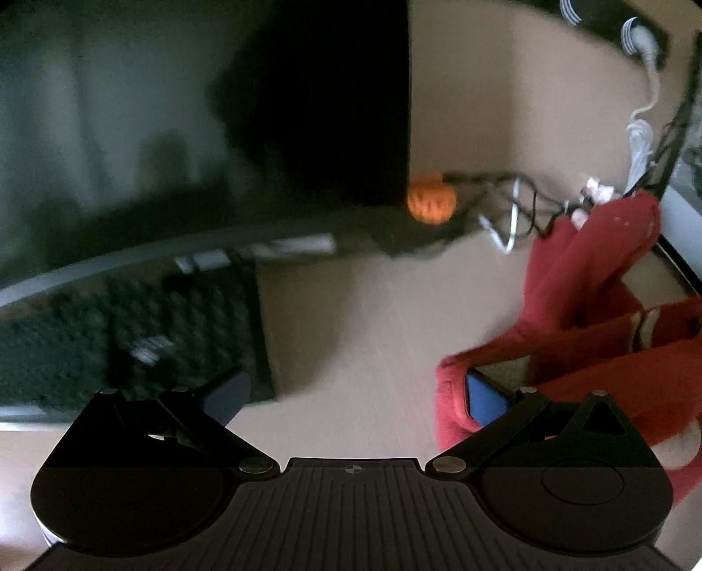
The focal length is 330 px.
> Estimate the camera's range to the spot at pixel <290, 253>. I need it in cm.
34 centimetres
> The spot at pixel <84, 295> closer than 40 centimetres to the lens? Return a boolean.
true
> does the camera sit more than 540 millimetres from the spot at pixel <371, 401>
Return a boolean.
false
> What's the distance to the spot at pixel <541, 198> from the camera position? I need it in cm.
38 centimetres
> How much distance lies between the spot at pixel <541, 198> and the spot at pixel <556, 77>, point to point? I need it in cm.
17 centimetres
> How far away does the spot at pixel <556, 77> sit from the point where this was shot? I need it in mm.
274 millimetres
